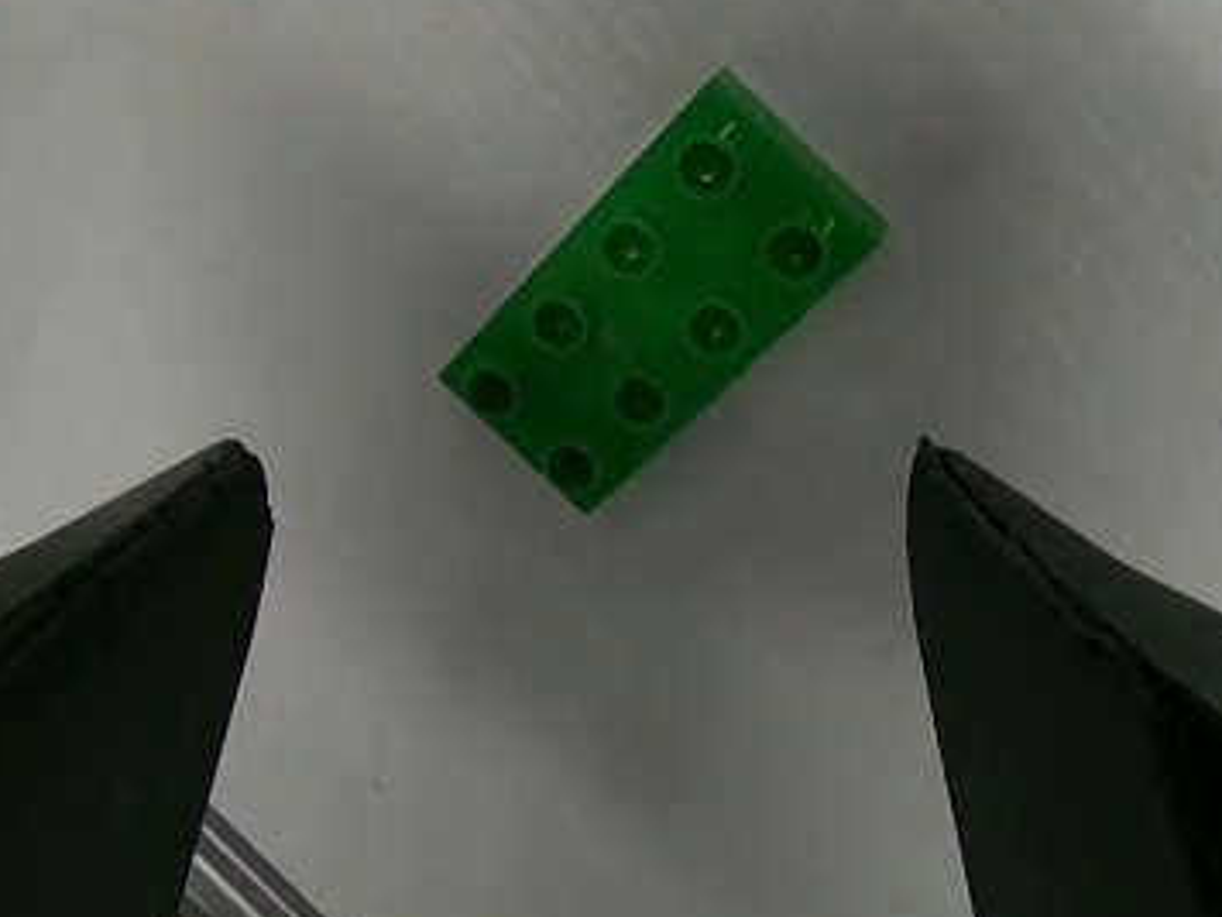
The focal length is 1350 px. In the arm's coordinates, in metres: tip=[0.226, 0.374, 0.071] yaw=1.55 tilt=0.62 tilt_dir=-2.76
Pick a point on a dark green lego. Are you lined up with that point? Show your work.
Dark green lego: pixel (722, 238)
Where the gripper would land if it went straight down: (679, 355)
Error right in the image ≈ 0.005 m
Error up in the image ≈ 0.017 m
Image right, in the arm's axes = (cos(yaw), sin(yaw)) = (cos(1.55), sin(1.55)) = (0.021, 1.000)
Image up, in the arm's axes = (-sin(yaw), cos(yaw)) = (-1.000, 0.021)
Move = error right · image right + error up · image up = 0.005 · (0.021, 1.000) + 0.017 · (-1.000, 0.021) = (-0.017, 0.005) m
New position = tip + move = (0.226, 0.374) + (-0.017, 0.005) = (0.209, 0.379) m
Length of the move = √((-0.017)² + 0.005²) = 0.018 m
Lined up (within 0.02 m)? 0.018 < 0.02, so yes
